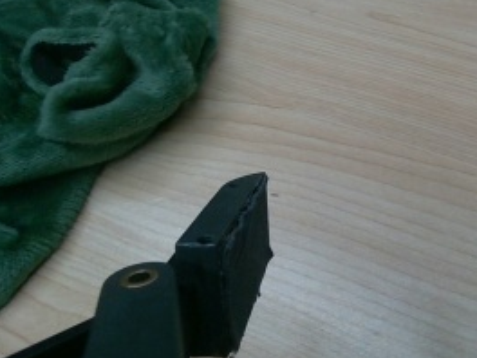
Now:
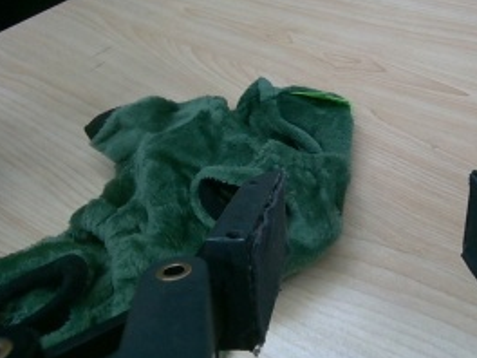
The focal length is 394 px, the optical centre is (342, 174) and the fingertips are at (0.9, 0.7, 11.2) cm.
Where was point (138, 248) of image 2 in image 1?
out of view
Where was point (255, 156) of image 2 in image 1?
[101, 22]
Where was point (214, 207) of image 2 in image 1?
[48, 73]
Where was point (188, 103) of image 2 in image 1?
out of view
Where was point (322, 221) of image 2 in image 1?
[167, 66]
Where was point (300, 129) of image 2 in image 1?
out of view
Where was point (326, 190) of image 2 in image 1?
[172, 36]
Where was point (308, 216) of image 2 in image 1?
[152, 64]
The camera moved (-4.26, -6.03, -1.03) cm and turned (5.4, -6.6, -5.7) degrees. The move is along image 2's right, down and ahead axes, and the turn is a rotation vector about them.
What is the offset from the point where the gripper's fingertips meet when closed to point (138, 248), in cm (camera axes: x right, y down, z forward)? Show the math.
Same point in image 1: out of view, so can't triangulate
Depth by eye ≈ 19.9 cm
Right of the camera = (x − centre x) × depth ÷ focal length = (138 − 342) × 19.9 ÷ 394 = -10.3 cm
Down from the camera = (y − centre y) × depth ÷ focal length = (248 − 174) × 19.9 ÷ 394 = 3.7 cm
Offset = (right, down, depth) − fingertips = (-10.3, 3.7, 19.9) − (0.9, 0.7, 11.2) = (-11.2, 3.0, 8.7) cm
Is that point where the fingertips would close? no
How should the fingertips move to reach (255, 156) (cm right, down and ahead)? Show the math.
Same point in image 1: (101, 22)
Lens distortion: small
Corrected for the turn = (101, 22) rotated by (-5.4, 6.6, 5.7) degrees = (179, 52)
Parallax in y = 52 − 156 = -104 px
Pixels from centre = 52 − 174 = -122 px
Depth = (focal length × move down − pixels from centre × move ahead) ÷ parallax = (394 × (-6.03) − (-122) × (-1.03)) ÷ (-104) = (-2375.82 − 125.66) ÷ (-104) = -2501.48 ÷ (-104) = 24.1 cm
Right of the camera = (x − centre x) × depth ÷ focal length = (255 − 342) × 24.1 ÷ 394 = -5.3 cm
Down from the camera = (y − centre y) × depth ÷ focal length = (156 − 174) × 24.1 ÷ 394 = -1.1 cm
Offset = (right, down, depth) − fingertips = (-5.3, -1.1, 24.1) − (0.9, 0.7, 11.2) = (-6.2, -1.8, 12.9) cm
Is that point where the fingertips would close? no
